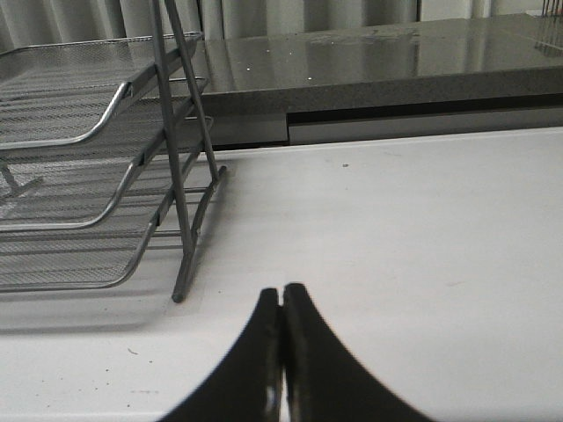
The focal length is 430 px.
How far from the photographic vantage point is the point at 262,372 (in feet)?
0.24

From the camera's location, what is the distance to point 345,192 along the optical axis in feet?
1.79

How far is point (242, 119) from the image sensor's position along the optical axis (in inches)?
26.57

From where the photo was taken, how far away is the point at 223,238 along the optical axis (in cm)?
47.7

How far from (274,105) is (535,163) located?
36.5 centimetres

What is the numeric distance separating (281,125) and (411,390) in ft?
1.52

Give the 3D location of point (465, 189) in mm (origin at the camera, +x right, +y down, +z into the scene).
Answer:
(225, -14, 525)

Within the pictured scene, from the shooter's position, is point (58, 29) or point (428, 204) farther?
point (58, 29)

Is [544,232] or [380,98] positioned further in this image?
[380,98]

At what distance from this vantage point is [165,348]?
0.34 meters

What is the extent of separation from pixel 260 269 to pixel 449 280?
0.17m

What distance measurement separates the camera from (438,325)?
0.34 metres

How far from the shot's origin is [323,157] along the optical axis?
2.097 feet

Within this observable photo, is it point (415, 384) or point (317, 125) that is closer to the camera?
point (415, 384)

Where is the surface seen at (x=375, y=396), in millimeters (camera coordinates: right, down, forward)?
(15, 30, 66)

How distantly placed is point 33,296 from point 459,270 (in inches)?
15.68

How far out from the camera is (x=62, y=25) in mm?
1287
